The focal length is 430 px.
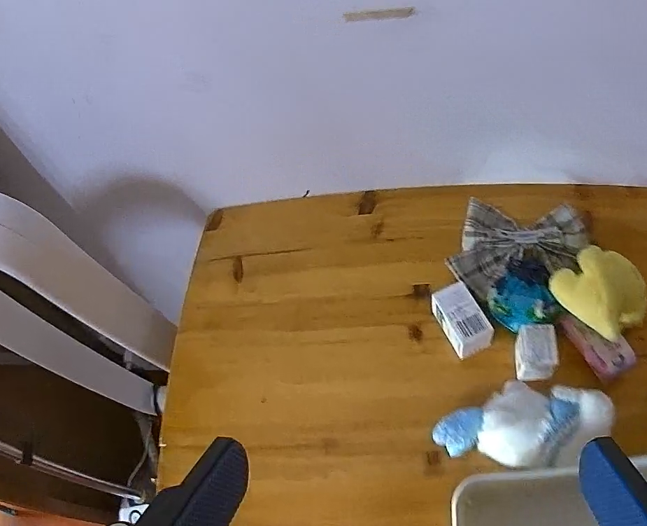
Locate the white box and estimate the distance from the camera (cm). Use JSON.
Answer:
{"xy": [463, 320], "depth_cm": 35.9}

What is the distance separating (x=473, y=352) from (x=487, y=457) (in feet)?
0.333

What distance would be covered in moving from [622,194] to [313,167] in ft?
1.306

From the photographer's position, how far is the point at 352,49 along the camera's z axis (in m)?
0.381

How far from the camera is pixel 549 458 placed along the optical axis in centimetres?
27.0

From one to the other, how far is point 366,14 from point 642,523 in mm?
408

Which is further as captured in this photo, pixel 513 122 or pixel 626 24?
pixel 513 122

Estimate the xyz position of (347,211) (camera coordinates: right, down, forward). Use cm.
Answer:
(2.9, -6.3, 52.3)

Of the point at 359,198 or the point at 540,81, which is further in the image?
the point at 359,198

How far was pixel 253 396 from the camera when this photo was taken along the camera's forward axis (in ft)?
1.327

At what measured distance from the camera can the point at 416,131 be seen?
1.485 ft

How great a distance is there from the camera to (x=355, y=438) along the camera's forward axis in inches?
14.07

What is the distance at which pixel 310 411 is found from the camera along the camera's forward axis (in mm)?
383

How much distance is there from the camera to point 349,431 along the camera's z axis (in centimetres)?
36.3

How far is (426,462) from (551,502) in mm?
114

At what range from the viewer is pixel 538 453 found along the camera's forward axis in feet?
0.895

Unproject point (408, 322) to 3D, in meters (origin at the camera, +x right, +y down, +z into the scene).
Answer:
(0.084, 0.059, 0.417)
